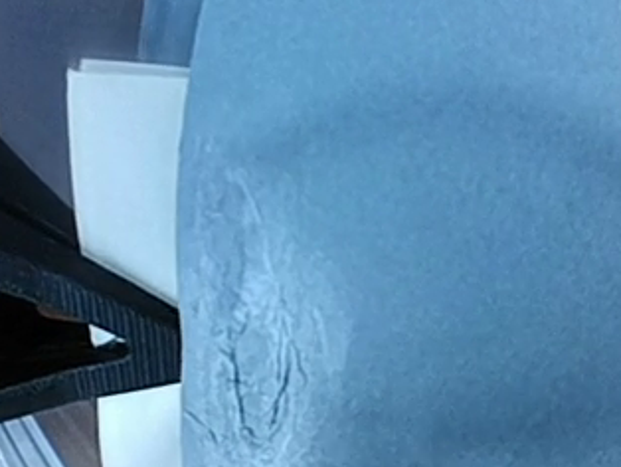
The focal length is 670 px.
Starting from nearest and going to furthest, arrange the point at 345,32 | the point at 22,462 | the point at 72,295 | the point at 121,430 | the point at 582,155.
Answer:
1. the point at 582,155
2. the point at 345,32
3. the point at 72,295
4. the point at 121,430
5. the point at 22,462

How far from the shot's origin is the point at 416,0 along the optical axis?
10.5cm

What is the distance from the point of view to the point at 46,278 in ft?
0.442

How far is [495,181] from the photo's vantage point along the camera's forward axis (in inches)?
3.85

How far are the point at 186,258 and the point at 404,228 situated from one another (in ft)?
0.172

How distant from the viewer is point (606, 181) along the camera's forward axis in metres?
0.086

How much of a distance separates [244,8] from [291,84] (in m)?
0.022

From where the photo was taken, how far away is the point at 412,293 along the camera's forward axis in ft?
0.360

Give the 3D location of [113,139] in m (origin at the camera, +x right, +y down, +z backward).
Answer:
(-0.040, -0.018, -0.130)

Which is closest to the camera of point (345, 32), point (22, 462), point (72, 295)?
point (345, 32)

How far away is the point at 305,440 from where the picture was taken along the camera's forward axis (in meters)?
0.132

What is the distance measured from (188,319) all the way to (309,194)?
0.045 meters

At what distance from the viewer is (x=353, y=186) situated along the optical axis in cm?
11.6

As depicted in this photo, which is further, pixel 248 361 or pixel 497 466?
pixel 248 361

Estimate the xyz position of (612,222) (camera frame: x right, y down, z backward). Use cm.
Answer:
(4.1, -0.1, -8.6)

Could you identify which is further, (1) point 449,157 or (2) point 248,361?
(2) point 248,361

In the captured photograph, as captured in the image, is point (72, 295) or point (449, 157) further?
point (72, 295)

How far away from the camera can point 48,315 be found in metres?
0.160

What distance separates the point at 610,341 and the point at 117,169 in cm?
9.8

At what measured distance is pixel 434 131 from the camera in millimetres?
104

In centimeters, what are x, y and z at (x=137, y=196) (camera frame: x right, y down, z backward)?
(-3.6, -0.7, -13.7)

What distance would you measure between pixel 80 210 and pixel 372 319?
0.066 m
